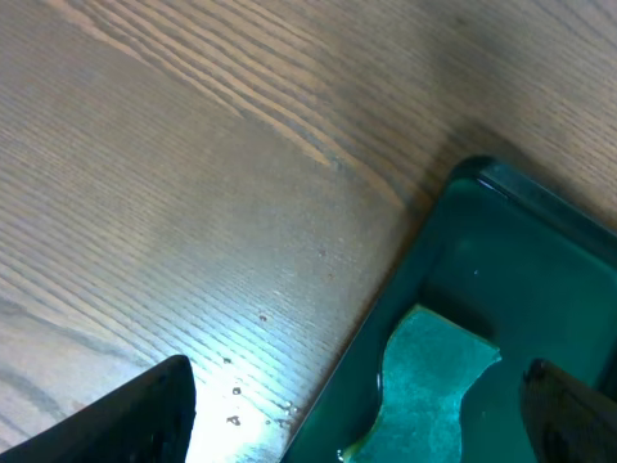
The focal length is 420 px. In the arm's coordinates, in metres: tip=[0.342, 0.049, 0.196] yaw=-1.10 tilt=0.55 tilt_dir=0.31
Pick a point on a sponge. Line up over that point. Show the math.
Sponge: at (437, 359)
Spot straight below the gripper: (328, 302)
Error right in the image: about 0.071 m
Error up in the image: about -0.034 m
Image right, in the arm's axes = (cos(yaw), sin(yaw)) = (cos(-1.10), sin(-1.10)) = (0.454, -0.891)
Image up, in the arm's axes = (-sin(yaw), cos(yaw)) = (0.891, 0.454)
Move = error right * image right + error up * image up = 0.071 * (0.454, -0.891) + (-0.034) * (0.891, 0.454) = (0.002, -0.079) m
New position = tip + move = (0.342, 0.049) + (0.002, -0.079) = (0.344, -0.030) m
Distance to move = sqrt(0.002^2 + (-0.079)^2) = 0.079 m
Lined up before the move (within 0.02 m)? 0.079 >= 0.02, so no
